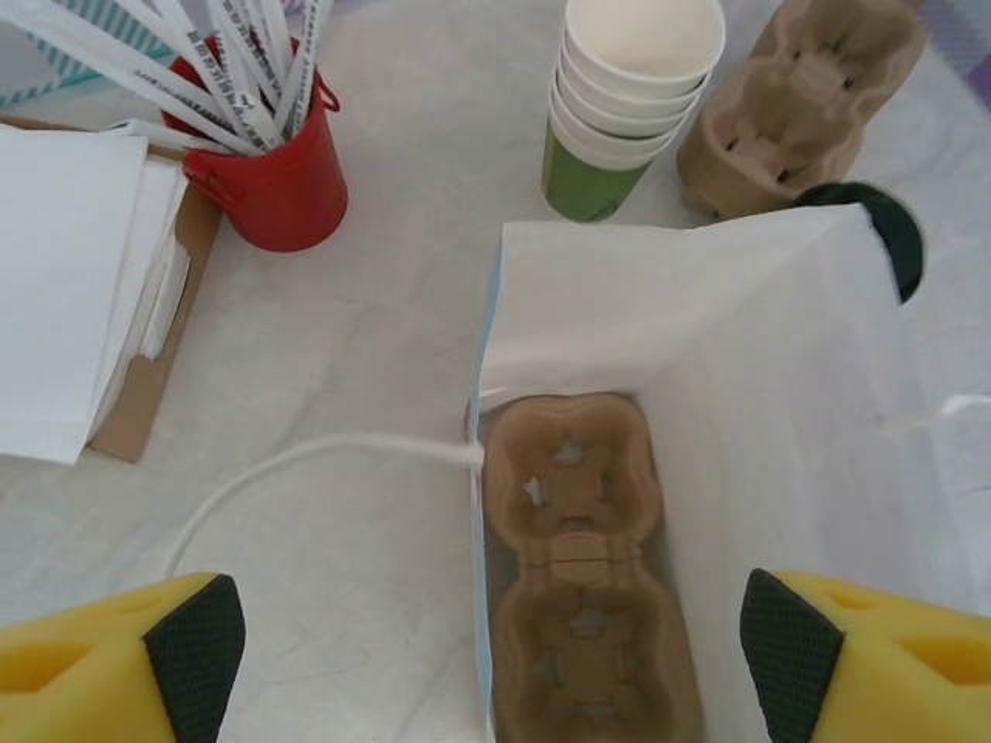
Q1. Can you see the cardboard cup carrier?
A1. yep

